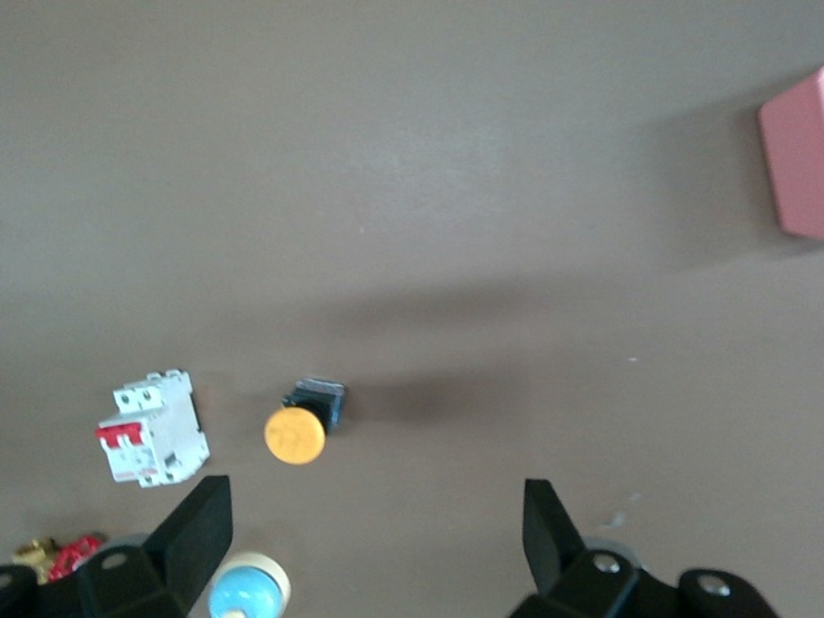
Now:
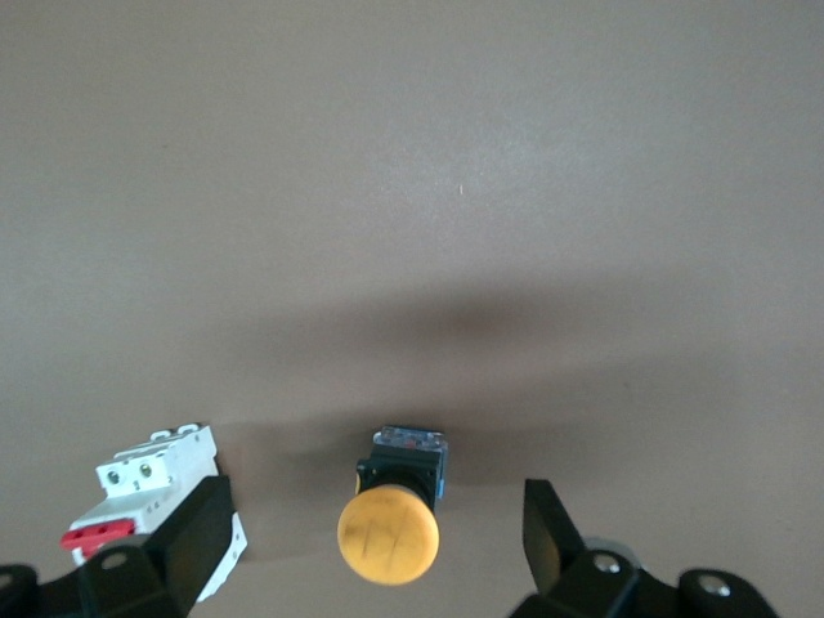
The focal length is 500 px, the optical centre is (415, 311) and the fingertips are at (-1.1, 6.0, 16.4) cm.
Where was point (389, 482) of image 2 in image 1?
[299, 406]
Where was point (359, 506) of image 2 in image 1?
[279, 417]
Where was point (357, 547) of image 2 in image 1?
[276, 440]
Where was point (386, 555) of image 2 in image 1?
[292, 446]
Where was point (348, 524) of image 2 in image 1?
[271, 427]
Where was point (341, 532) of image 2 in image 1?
[267, 431]
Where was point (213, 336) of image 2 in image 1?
[194, 313]
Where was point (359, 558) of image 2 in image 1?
[277, 446]
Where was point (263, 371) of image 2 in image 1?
[226, 338]
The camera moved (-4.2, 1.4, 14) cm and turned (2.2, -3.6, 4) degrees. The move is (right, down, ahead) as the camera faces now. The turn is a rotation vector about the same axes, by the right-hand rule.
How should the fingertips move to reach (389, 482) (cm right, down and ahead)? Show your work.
Match in image 1: (299, 406)
Lens distortion: small
Corrected for the turn = (299, 406) rotated by (-2.2, 3.6, -4) degrees = (338, 432)
Shift in x = 338 - 389 = -51 px
Pixels from centre = 338 - 415 = -77 px
Depth = (focal length * move right - pixels from centre * move ahead) / shift = (500 * (-4.2) - (-77) * 14) / (-51) = (-2100 - (-1078)) / (-51) = -1022 / (-51) = 20.0 cm
Right of the camera = (x - centre x) * depth / focal length = (389 - 415) * 20.0 / 500 = -1.0 cm
Down from the camera = (y - centre y) * depth / focal length = (482 - 311) * 20.0 / 500 = 6.8 cm
From the fingertips = (right, down, depth) - fingertips = (-1.0, 6.8, 20.0) - (-1.1, 6.0, 16.4) = (0.1, 0.8, 3.6) cm
Between the fingers? no
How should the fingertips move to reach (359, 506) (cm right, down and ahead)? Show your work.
Match in image 1: (279, 417)
Lens distortion: small
Corrected for the turn = (279, 417) rotated by (-2.2, 3.6, -4) degrees = (319, 444)
Shift in y = 444 - 506 = -62 px
Pixels from centre = 444 - 311 = 133 px
Depth = (focal length * move down - pixels from centre * move ahead) / shift = (500 * 1.4 - 133 * 14) / (-62) = (700 - 1862) / (-62) = -1162 / (-62) = 18.7 cm
Right of the camera = (x - centre x) * depth / focal length = (359 - 415) * 18.7 / 500 = -2.1 cm
Down from the camera = (y - centre y) * depth / focal length = (506 - 311) * 18.7 / 500 = 7.3 cm
From the fingertips = (right, down, depth) - fingertips = (-2.1, 7.3, 18.7) - (-1.1, 6.0, 16.4) = (-1.0, 1.3, 2.3) cm
Between the fingers? no
